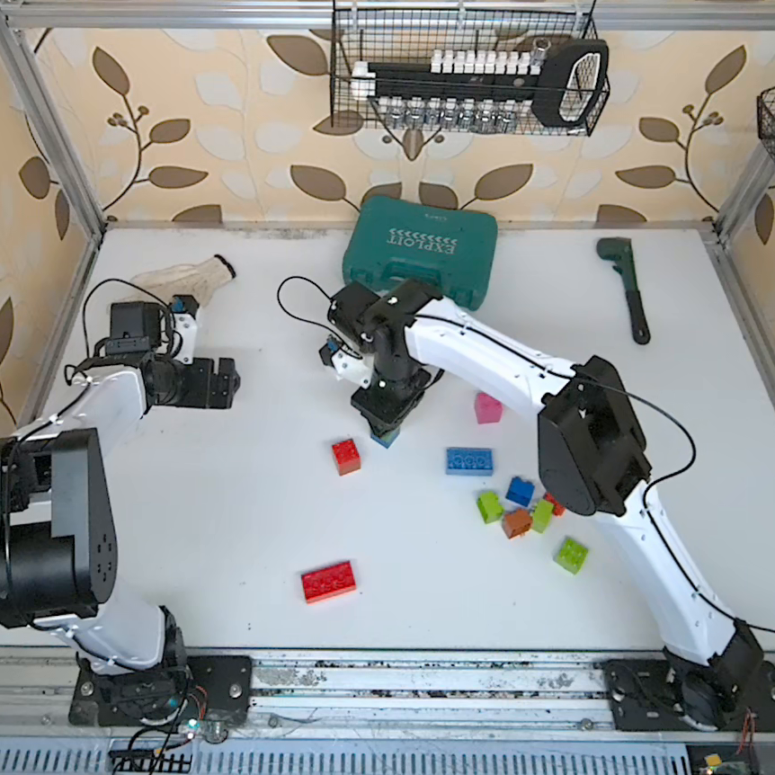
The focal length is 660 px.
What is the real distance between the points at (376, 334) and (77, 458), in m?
0.335
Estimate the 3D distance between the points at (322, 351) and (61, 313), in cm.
54.5
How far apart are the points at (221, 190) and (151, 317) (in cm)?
47.2
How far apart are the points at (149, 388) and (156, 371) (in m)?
0.022
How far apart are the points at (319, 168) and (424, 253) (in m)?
0.244
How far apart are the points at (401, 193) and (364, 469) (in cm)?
51.6
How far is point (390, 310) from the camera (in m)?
0.728
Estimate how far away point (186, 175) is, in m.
1.184
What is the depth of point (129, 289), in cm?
80.8
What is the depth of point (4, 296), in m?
1.001
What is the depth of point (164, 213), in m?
1.261
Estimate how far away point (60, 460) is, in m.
0.476
